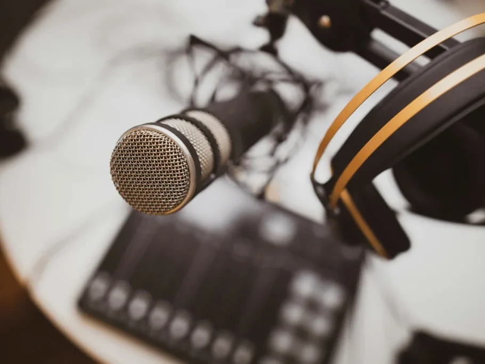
1. Estimate the distance from the camera to the microphone mesh head. Use m. Use a full sentence.
The scene depth at the microphone mesh head is 0.339 metres.
2. Estimate the distance from the camera to the headphone headband @ 403,64. Use m. Use a full sentence.
The scene depth at the headphone headband @ 403,64 is 0.337 metres.
3. Estimate the distance from the camera to the black microphone barrel @ 188,149. Use m. Use a full sentence.
The scene depth at the black microphone barrel @ 188,149 is 0.333 metres.
4. Estimate the distance from the camera to the headphone ear cup @ 451,175. Use m. Use a full sentence.
The scene depth at the headphone ear cup @ 451,175 is 0.460 metres.
5. Estimate the distance from the camera to pixel 355,9. Use m. Use a full sentence.
The scene depth at pixel 355,9 is 0.418 metres.
